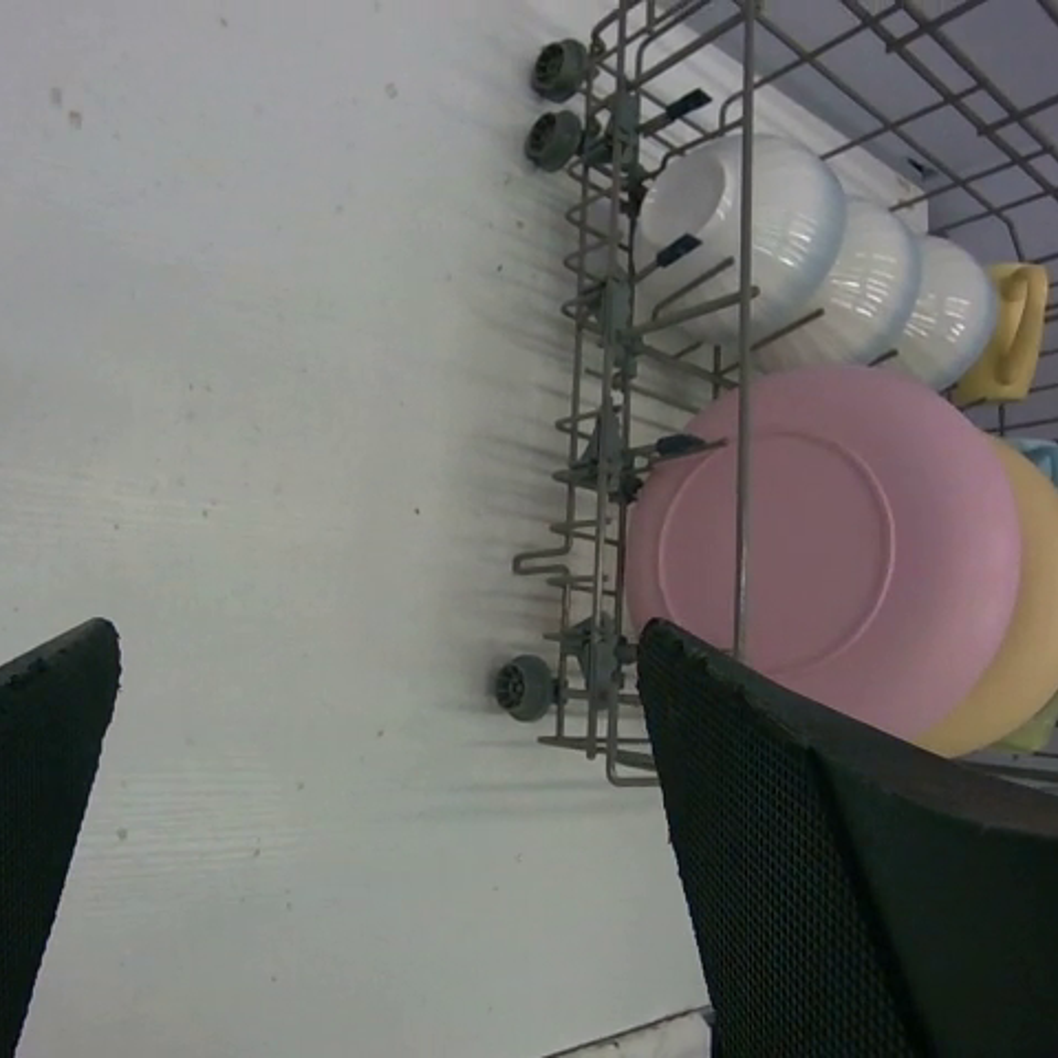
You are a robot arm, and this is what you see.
Which side edge of the image, left or right, would the pink plate @ (882, 516) reach if pushed sideways along the longest route out?
Answer:
left
To get the pink plate @ (882, 516) out of the picture by the longest sideways route, do I slide it left or right?
Answer:
left
